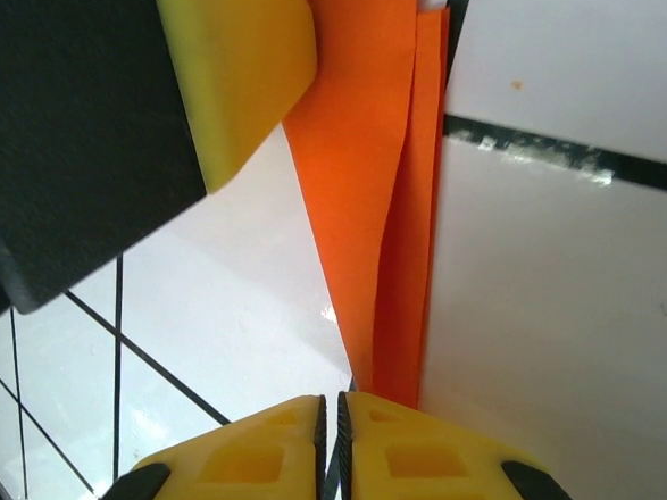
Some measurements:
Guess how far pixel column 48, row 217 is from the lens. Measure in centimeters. 6 cm.
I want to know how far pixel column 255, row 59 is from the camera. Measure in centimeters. 7 cm.
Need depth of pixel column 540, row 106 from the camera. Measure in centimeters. 7 cm.
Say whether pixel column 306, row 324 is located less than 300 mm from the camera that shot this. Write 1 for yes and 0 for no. 1
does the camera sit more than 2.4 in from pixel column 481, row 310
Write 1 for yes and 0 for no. 1
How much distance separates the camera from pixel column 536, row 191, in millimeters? 75 mm.
